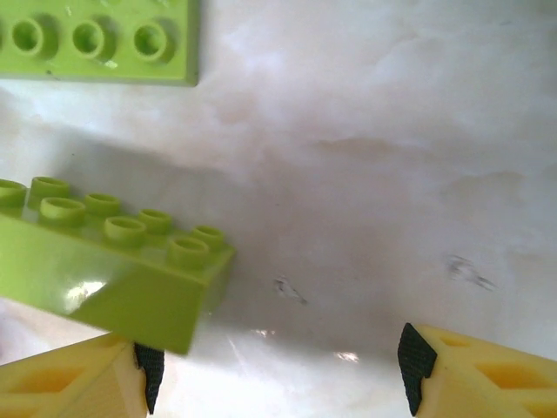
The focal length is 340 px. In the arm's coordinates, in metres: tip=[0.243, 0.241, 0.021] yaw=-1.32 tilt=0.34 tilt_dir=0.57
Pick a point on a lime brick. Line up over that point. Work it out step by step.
Lime brick: at (114, 271)
Spot straight below the gripper: (285, 320)
Offset right in the picture: about -0.035 m
Offset up in the picture: about 0.024 m
Picture right, in the arm's axes = (cos(yaw), sin(yaw)) = (cos(-1.32), sin(-1.32)) = (0.248, -0.969)
Picture up, in the arm's axes = (-sin(yaw), cos(yaw)) = (0.969, 0.248)
Move = offset right * picture right + offset up * picture up = -0.035 * (0.248, -0.969) + 0.024 * (0.969, 0.248) = (0.015, 0.040) m
Goal = tip + move = (0.243, 0.241) + (0.015, 0.040) = (0.258, 0.281) m
Distance to move = sqrt(0.015^2 + 0.040^2) = 0.043 m
Lined up to begin with (within 0.02 m)? 0.043 >= 0.02, so no
